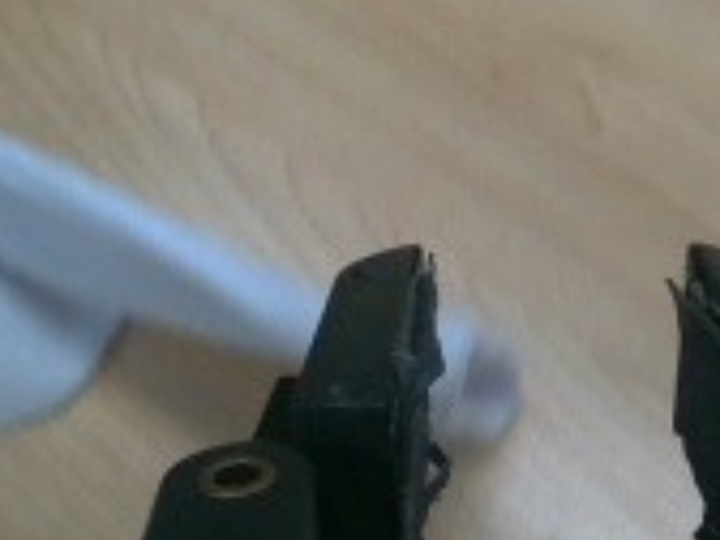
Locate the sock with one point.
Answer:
(212, 306)

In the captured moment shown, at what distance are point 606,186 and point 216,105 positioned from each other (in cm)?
9.8

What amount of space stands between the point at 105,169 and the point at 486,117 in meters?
0.09

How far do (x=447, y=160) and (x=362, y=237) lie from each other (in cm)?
2.8

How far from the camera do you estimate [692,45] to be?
227 millimetres

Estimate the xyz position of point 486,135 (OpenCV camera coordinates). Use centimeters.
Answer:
(3.1, -3.3, 22.3)

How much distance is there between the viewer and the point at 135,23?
254mm

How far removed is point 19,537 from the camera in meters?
0.20

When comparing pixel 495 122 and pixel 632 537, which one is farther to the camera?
pixel 495 122

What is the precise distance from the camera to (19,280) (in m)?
0.22

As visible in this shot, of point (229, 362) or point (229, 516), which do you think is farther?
point (229, 362)

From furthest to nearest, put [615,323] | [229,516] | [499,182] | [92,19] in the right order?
[92,19] > [499,182] > [615,323] > [229,516]

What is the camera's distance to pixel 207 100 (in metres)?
0.24

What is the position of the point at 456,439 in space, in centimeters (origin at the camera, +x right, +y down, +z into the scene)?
(2.0, 3.4, 18.9)

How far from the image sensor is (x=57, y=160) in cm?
23.6

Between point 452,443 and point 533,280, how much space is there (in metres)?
0.04

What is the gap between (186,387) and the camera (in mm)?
204

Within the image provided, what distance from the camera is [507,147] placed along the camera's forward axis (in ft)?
0.72
